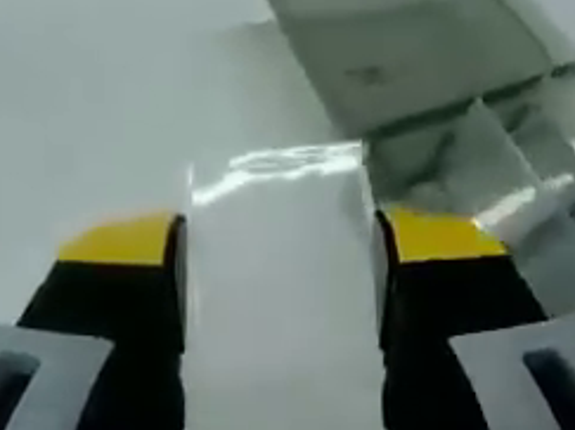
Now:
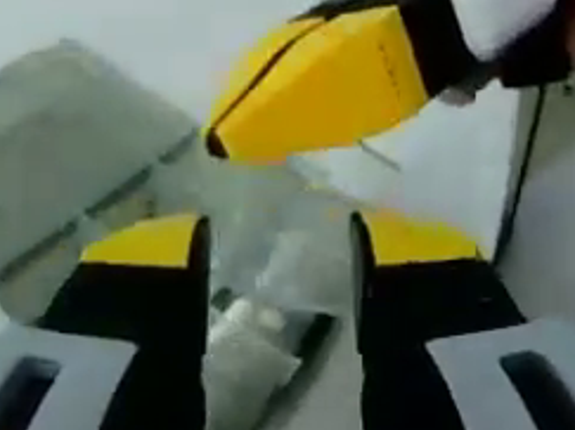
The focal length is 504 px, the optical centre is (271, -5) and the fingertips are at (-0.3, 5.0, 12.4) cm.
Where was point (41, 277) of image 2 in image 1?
[418, 142]
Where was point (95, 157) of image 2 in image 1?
[487, 52]
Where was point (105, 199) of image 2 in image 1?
[498, 91]
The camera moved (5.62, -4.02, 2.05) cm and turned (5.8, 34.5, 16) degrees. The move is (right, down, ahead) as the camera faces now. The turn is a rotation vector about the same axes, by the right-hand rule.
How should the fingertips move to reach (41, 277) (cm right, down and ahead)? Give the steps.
In image 1: (418, 142)
Lens distortion: too large to triangulate
Depth by eye ≈ 17.6 cm
Right of the camera ≈ -9.9 cm
Down from the camera ≈ 12.2 cm
From the fingertips = (right, down, depth) - fingertips = (-9.9, 12.2, 17.6) - (-0.3, 5.0, 12.4) = (-9.6, 7.2, 5.2) cm
Between the fingers? no
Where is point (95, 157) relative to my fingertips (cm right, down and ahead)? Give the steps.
In image 1: (487, 52)
Lens distortion: too large to triangulate
Depth by eye ≈ 25.7 cm
Right of the camera ≈ -9.7 cm
Down from the camera ≈ 8.9 cm
From the fingertips = (right, down, depth) - fingertips = (-9.7, 8.9, 25.7) - (-0.3, 5.0, 12.4) = (-9.4, 3.9, 13.3) cm
Between the fingers? no
